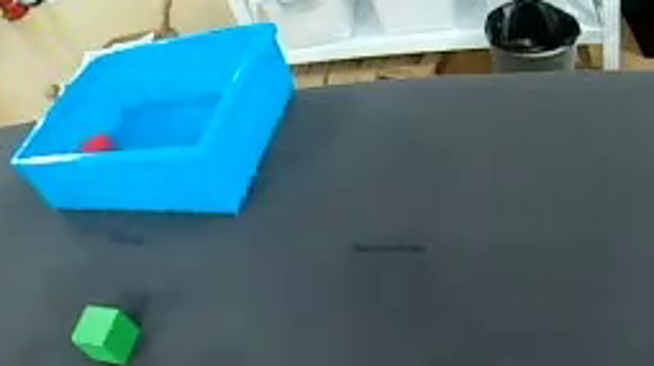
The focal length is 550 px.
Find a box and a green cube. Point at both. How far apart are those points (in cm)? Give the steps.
Box: at (162, 170), depth: about 39.9 cm
Green cube: at (103, 339), depth: about 34.4 cm
Difference in the image plane: about 12.0 cm
Depth difference = 39.9 - 34.4 = 5.5 cm
Total distance = sqrt(difference in the image plane^2 + depth difference^2) = sqrt(12.0^2 + 5.5^2) = 13.2 cm
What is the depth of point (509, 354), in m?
0.263
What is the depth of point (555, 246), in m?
0.293
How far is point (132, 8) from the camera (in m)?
2.871
